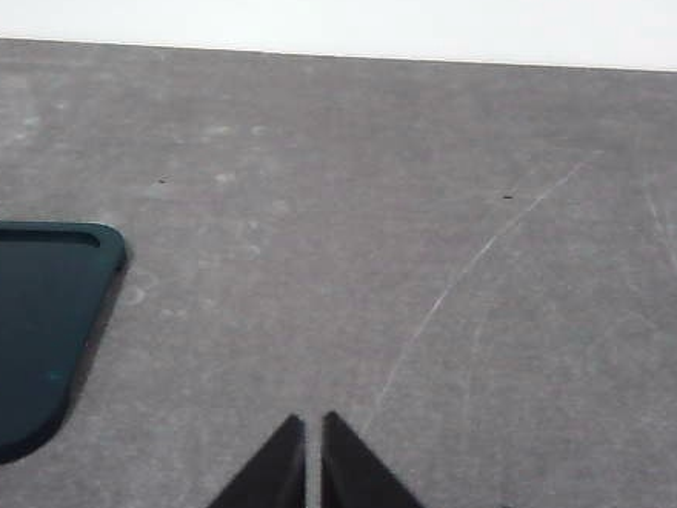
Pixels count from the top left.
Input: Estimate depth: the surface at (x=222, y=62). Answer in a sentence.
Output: The camera is 65.3 cm from the surface at (x=222, y=62).
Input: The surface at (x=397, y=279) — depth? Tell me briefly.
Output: 36.9 cm, roughly.
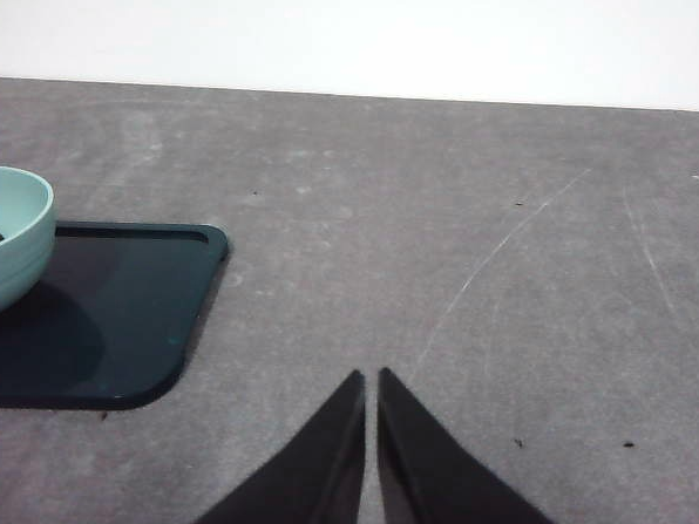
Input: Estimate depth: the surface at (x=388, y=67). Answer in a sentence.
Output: The camera is 65.8 cm from the surface at (x=388, y=67).
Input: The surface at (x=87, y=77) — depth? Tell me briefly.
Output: 67.6 cm, roughly.
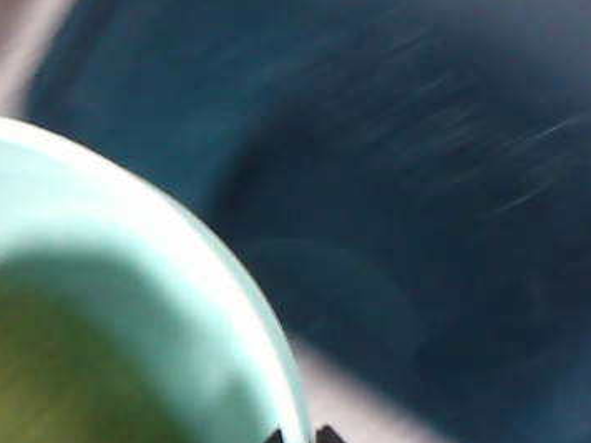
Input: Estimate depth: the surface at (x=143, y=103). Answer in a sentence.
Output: The camera is 25.4 cm from the surface at (x=143, y=103).
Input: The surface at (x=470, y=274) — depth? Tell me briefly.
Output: 22.5 cm, roughly.
